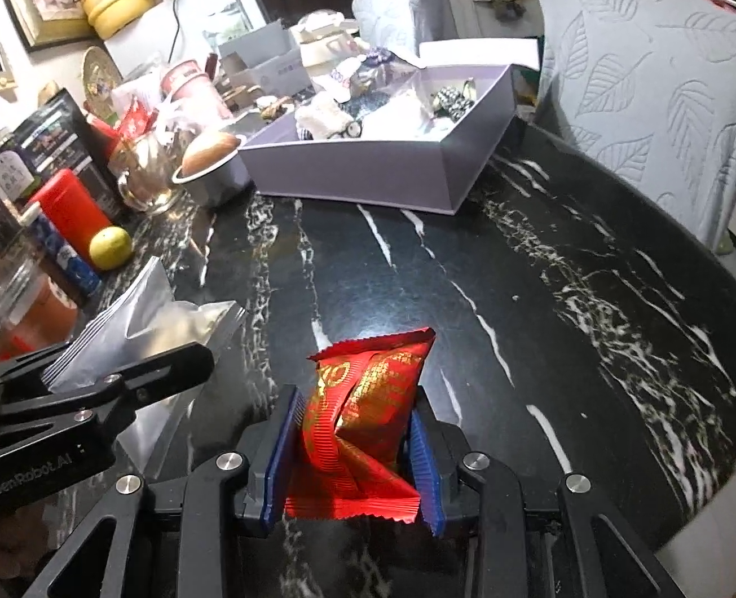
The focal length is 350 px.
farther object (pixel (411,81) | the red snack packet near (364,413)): Pixel (411,81).
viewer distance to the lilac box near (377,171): 0.24 m.
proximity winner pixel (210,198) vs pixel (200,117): Pixel (210,198).
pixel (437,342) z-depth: 0.18 m.
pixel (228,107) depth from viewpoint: 0.55 m.
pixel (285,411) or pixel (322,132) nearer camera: Pixel (285,411).
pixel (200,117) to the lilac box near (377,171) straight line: 0.42 m.
